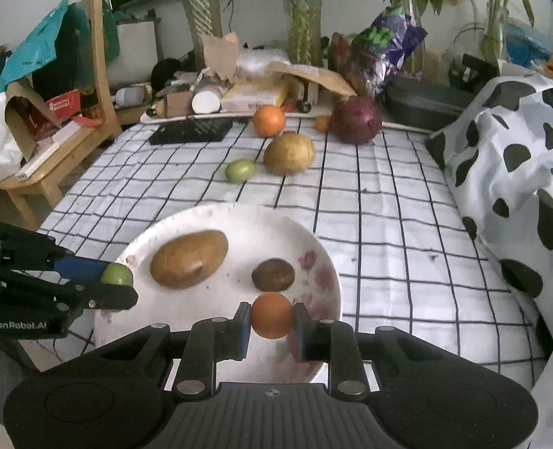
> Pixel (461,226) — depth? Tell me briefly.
Roughly 26.8 cm from the viewpoint.
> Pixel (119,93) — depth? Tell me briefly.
Roughly 81.7 cm from the viewpoint.
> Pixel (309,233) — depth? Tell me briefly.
Roughly 23.1 cm from the viewpoint.
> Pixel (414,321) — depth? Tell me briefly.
Roughly 19.7 cm from the viewpoint.
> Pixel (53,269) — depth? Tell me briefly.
Roughly 15.2 cm from the viewpoint.
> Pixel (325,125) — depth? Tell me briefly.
Roughly 41.3 cm from the viewpoint.
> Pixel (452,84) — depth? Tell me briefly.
Around 45.4 cm.
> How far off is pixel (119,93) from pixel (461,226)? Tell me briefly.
Roughly 108.8 cm in a straight line.
